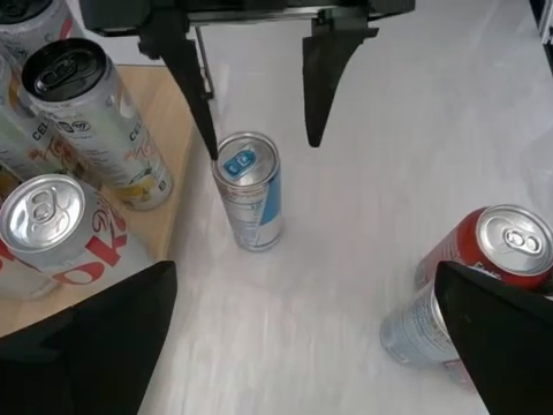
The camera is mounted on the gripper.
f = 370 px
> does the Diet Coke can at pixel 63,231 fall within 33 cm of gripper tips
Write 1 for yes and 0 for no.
1
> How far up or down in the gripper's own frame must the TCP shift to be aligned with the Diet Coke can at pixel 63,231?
down by 3.1 cm
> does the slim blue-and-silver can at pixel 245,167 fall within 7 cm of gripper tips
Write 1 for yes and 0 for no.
0
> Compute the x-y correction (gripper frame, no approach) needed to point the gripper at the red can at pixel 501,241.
right by 14.8 cm / down by 5.0 cm
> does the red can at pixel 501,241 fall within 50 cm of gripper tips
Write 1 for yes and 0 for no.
1
